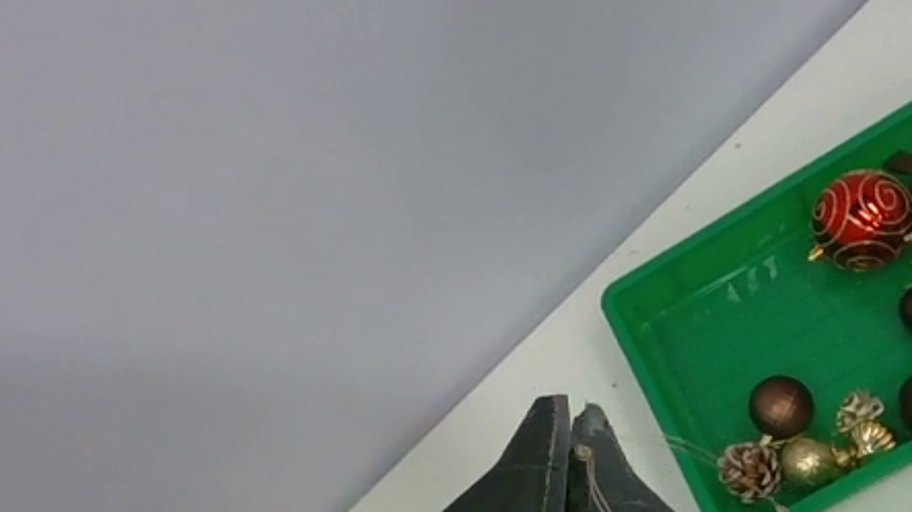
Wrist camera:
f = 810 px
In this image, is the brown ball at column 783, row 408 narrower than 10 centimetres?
yes

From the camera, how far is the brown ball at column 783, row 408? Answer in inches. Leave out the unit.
23.2

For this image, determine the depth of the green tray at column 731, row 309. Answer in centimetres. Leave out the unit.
68.5

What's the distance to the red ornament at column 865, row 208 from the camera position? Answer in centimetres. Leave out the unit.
59.9

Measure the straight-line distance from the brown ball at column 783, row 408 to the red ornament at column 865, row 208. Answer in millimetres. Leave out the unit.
162

